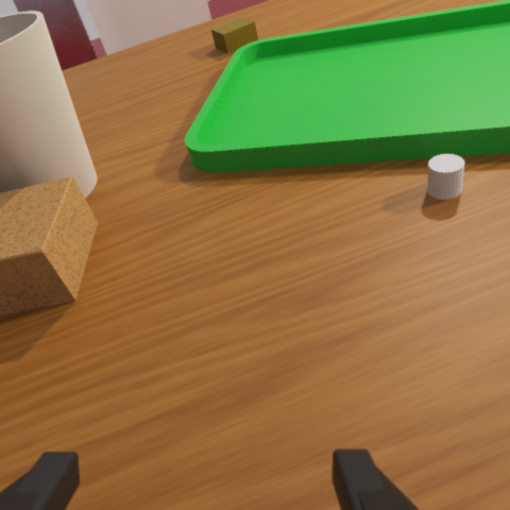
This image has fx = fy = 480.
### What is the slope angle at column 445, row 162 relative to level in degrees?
0 degrees.

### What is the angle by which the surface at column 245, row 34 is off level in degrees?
90 degrees.

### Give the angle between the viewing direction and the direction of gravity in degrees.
49 degrees.

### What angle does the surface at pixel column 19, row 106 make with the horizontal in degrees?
83 degrees.

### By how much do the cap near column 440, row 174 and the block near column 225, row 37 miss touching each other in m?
0.287 meters.

